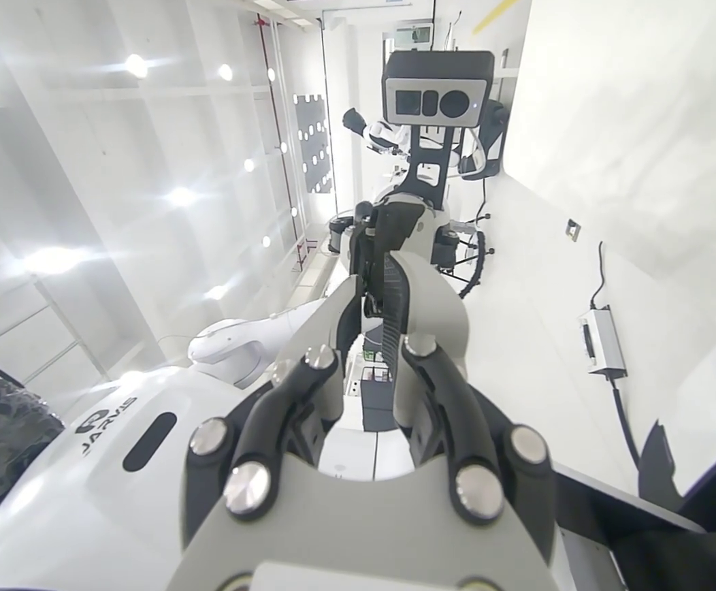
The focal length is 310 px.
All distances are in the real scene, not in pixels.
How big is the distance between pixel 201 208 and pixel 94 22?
8.426 feet

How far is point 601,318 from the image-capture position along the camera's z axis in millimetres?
1243

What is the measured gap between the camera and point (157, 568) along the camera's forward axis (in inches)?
12.31

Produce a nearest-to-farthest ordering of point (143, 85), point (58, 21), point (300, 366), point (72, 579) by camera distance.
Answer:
point (300, 366), point (72, 579), point (58, 21), point (143, 85)

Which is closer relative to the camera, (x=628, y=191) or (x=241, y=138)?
(x=628, y=191)

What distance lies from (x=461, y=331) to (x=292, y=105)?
27.099 ft

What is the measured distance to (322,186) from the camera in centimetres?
760.2

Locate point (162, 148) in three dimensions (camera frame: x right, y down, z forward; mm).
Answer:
(-2998, -2271, 4575)

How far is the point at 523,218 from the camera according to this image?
2245 millimetres

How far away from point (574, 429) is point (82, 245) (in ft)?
17.919

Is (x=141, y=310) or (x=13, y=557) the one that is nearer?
(x=13, y=557)

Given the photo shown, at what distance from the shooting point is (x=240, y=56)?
5.667 metres

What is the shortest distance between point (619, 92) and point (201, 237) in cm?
598.8

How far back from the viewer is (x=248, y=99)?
5.957 metres

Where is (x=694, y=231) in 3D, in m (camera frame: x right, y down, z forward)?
(0.220, -0.042, 0.190)

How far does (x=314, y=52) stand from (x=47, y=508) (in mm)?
8021

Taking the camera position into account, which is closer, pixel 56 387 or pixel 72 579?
pixel 72 579

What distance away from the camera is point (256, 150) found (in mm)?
6299

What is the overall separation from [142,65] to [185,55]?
85.4 cm

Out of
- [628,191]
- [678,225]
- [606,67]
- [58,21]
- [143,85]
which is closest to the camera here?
[678,225]

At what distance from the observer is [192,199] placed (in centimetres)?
511.5

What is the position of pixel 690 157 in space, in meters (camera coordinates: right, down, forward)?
(0.224, -0.093, 0.192)

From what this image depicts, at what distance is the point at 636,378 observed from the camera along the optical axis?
110.6 centimetres
